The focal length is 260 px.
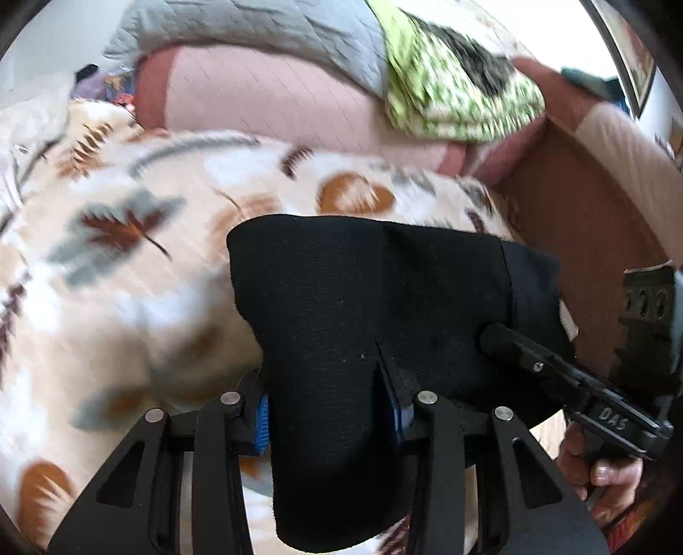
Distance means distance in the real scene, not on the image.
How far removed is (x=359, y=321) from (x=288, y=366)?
32 millimetres

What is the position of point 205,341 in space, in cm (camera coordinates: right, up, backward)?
(-9.8, -5.0, -19.0)

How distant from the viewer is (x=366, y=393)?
0.277ft

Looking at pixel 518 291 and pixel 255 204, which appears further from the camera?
pixel 255 204

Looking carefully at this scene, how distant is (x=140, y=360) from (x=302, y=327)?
0.16 meters

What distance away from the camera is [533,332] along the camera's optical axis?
0.12 metres

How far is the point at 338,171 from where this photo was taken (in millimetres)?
424

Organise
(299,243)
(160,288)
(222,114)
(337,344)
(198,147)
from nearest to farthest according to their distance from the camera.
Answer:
(337,344) → (299,243) → (160,288) → (198,147) → (222,114)

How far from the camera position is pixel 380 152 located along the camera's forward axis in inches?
20.62

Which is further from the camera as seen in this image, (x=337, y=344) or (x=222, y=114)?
(x=222, y=114)

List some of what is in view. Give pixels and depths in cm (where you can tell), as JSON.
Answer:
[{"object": "green patterned cloth", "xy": [461, 98], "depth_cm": 37.9}, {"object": "grey quilt", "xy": [273, 30]}, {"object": "pink quilted cushion", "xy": [265, 98], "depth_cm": 40.1}, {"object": "brown headboard", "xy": [588, 205]}, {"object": "leaf-patterned blanket", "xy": [127, 238], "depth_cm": 21.1}]

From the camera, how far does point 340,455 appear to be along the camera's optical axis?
0.07 m

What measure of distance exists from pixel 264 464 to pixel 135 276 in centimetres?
19.3

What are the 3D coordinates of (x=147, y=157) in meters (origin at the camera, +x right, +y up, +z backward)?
(-0.265, 0.179, -0.289)

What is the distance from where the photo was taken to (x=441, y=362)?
11.2cm

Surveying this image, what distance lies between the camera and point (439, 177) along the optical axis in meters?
0.57

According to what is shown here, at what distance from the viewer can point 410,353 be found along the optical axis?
0.11 metres

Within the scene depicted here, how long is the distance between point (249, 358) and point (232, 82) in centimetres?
47.5
